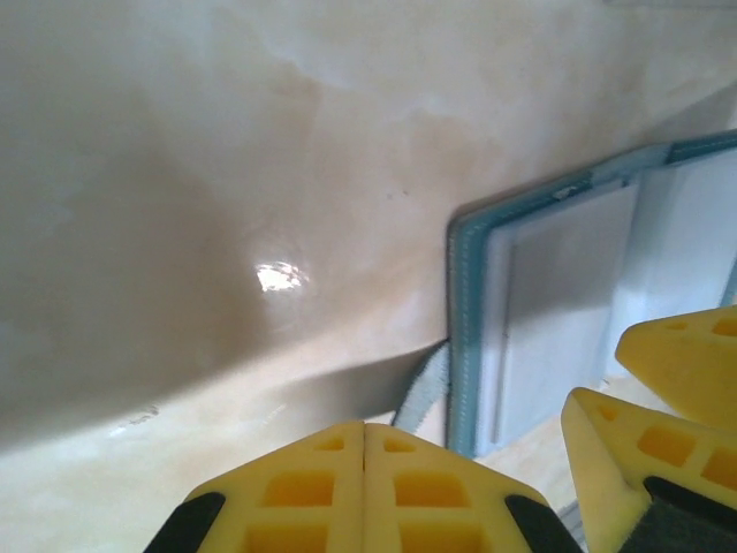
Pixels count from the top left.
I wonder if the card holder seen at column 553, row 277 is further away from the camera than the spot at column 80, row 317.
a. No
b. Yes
b
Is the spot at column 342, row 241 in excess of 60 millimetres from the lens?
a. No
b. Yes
b
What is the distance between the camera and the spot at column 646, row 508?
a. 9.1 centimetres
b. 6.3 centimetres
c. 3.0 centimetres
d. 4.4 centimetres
a
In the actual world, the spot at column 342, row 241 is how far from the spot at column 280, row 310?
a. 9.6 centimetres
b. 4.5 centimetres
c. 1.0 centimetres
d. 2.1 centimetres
d
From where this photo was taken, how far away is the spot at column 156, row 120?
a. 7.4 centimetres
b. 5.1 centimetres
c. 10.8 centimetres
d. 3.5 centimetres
a
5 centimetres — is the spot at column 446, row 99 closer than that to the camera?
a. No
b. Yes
a
